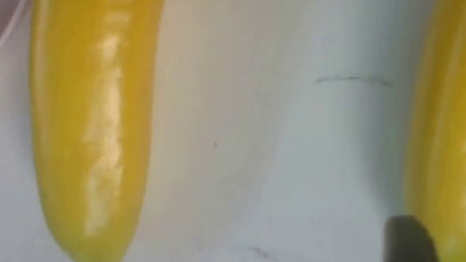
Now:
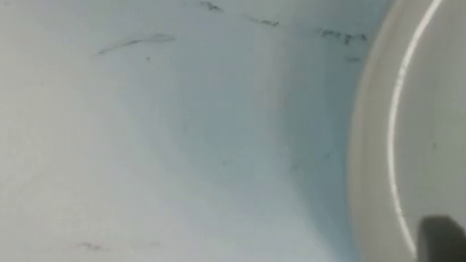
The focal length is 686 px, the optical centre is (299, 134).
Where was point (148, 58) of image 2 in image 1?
[366, 91]
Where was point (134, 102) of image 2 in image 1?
[342, 126]
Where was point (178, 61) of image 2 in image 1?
[391, 99]
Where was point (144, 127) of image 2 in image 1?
[344, 150]
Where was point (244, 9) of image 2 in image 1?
hidden
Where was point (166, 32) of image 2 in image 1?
[389, 72]
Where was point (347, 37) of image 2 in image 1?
out of view
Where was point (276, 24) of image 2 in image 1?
out of view
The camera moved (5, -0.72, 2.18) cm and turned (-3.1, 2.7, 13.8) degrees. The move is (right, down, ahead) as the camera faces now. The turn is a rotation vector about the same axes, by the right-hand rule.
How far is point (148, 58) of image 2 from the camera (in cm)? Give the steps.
Match in image 1: (366, 91)
Lens distortion: small
Corrected for the turn = (366, 91) rotated by (3.1, -2.7, -13.8) degrees = (317, 43)
Shift in x = 317 - 148 = 169 px
Pixels from centre = 317 - 299 = 18 px
Depth = (focal length * move right - pixels from centre * move ahead) / shift = (686 * 5 - 18 * 2.18) / 169 = (3430 - 39.24) / 169 = 3390.76 / 169 = 20.1 cm
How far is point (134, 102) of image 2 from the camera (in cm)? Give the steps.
Match in image 1: (342, 126)
Lens distortion: small
Corrected for the turn = (342, 126) rotated by (3.1, -2.7, -13.8) degrees = (302, 83)
Shift in x = 302 - 134 = 168 px
Pixels from centre = 302 - 299 = 3 px
Depth = (focal length * move right - pixels from centre * move ahead) / shift = (686 * 5 - 3 * 2.18) / 168 = (3430 - 6.54) / 168 = 3423.46 / 168 = 20.4 cm
